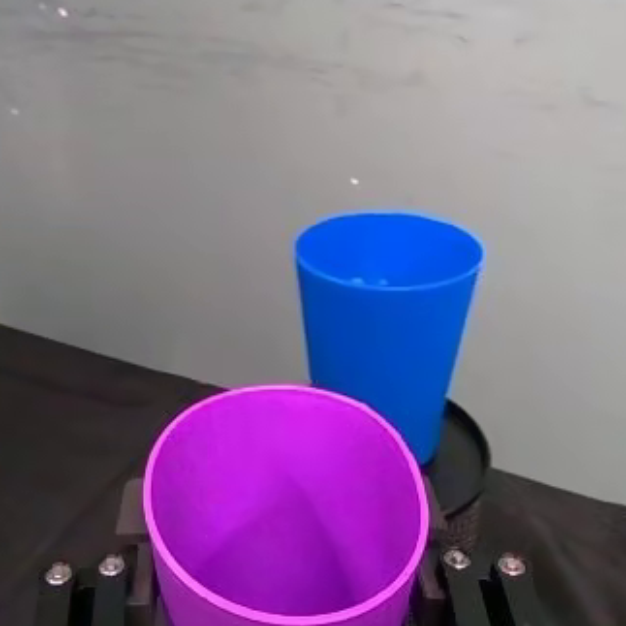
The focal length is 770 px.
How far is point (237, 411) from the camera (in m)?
0.159
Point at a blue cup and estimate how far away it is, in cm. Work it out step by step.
Position in the image: (363, 289)
Edges: (303, 310), (457, 348)
Size in pixels = √((457 - 303)² + (348 - 310)²) = 159 px
Actual size ≈ 5.3 cm
Depth = focal length × actual size / size in pixels = 770 × 5.3 / 159 = 25.7 cm
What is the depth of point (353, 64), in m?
0.670
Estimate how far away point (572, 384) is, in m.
0.693
